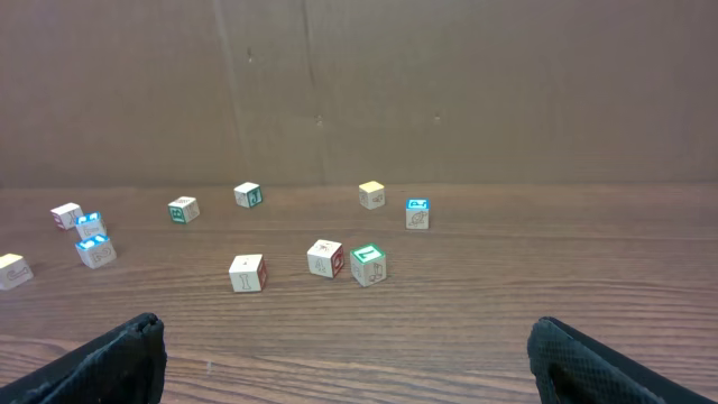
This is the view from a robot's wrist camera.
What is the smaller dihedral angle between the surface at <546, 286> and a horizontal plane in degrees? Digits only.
0
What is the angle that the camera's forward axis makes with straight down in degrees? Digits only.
64
